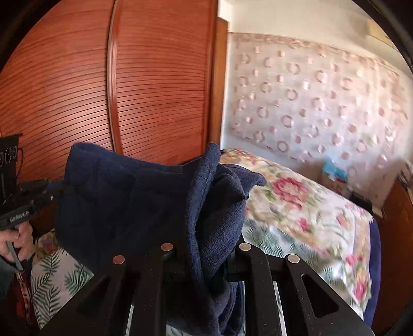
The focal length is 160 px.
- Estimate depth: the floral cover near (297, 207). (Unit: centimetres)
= 81
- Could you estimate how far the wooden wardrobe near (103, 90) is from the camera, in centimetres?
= 56
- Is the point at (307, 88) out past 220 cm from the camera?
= No.
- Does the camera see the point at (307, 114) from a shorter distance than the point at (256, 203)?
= No.
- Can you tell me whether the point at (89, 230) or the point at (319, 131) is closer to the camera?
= point at (89, 230)
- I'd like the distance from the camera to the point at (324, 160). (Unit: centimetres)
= 137
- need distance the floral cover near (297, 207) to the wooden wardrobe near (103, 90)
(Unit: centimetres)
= 116
